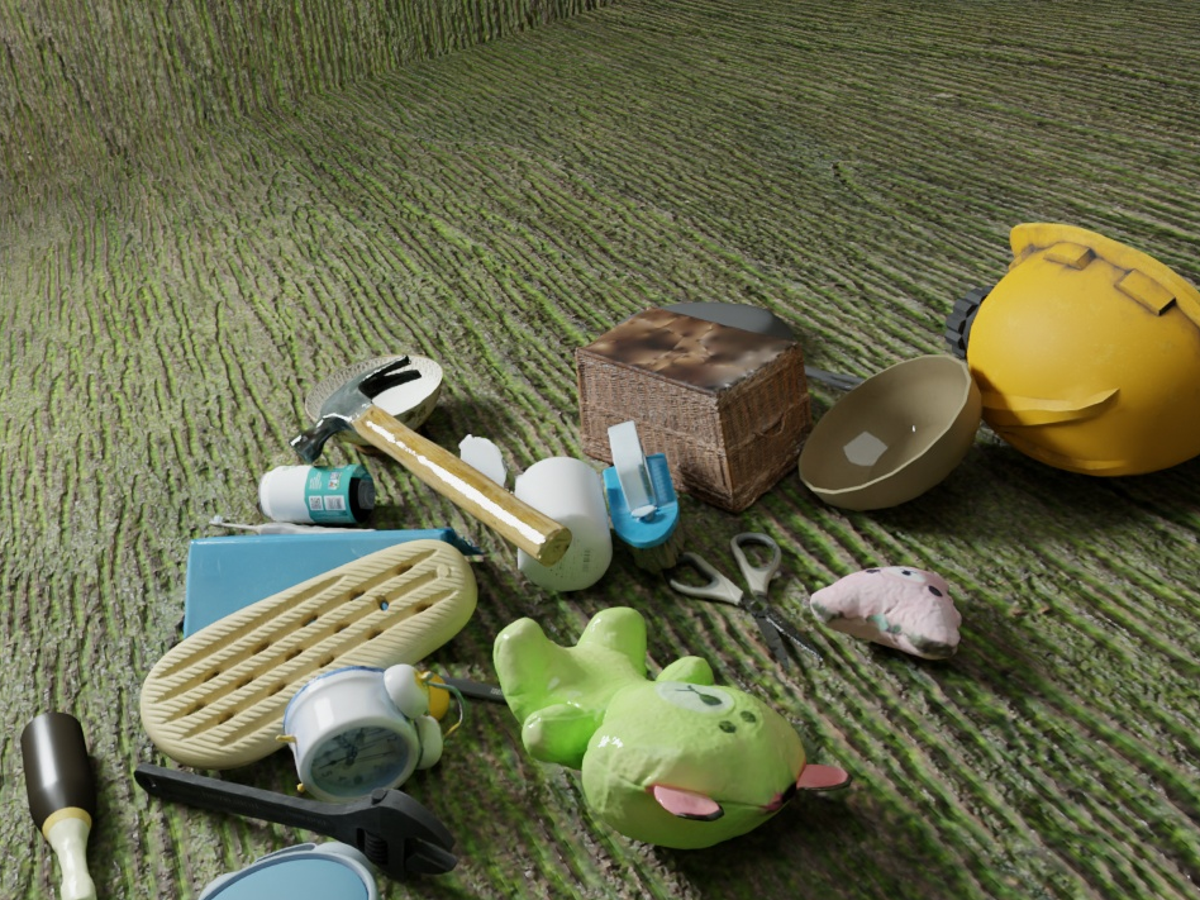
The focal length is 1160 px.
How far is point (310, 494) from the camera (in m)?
1.062
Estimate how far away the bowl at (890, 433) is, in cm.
93.2
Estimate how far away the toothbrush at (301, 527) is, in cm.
107.3
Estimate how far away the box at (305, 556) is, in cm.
97.1
